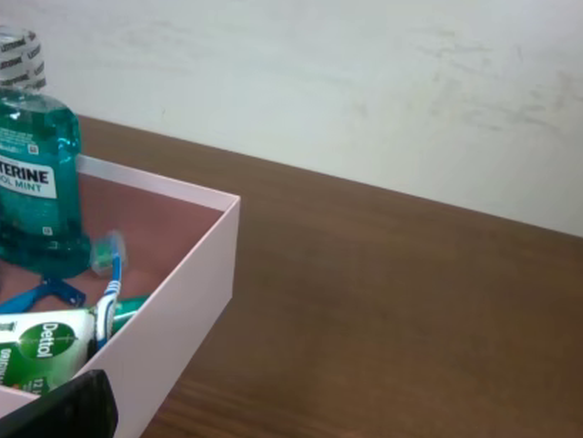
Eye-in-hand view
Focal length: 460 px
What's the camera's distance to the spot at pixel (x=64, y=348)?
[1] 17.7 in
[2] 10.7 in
[2]
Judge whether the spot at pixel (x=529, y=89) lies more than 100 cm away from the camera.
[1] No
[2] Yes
[1]
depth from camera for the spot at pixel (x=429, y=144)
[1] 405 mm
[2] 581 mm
[2]
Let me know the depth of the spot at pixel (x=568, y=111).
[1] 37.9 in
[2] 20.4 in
[2]
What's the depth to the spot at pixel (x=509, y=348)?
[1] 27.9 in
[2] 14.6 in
[2]
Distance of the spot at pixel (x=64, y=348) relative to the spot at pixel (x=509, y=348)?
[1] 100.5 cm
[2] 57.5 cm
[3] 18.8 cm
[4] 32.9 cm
[4]
